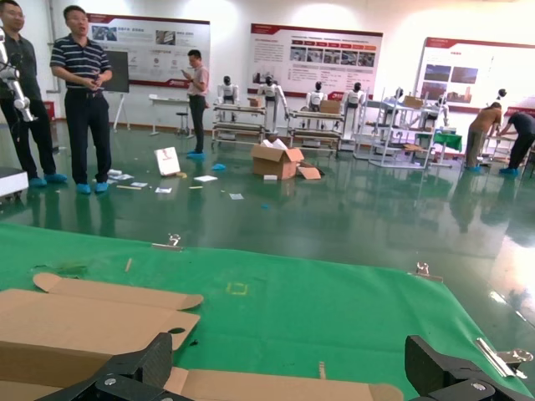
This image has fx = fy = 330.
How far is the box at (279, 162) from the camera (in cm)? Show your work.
Physical span ≈ 58.5 cm
Edges: (253, 160), (296, 164)
Apparent span = √((296 − 253)² + (164 − 160)²) = 43 px
Depth = focal length × physical span / apparent span = 330 × 58.5 / 43 = 449.0 cm
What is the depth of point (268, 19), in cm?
542.5
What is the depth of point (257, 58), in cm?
564.9
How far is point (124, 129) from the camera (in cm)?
642.5
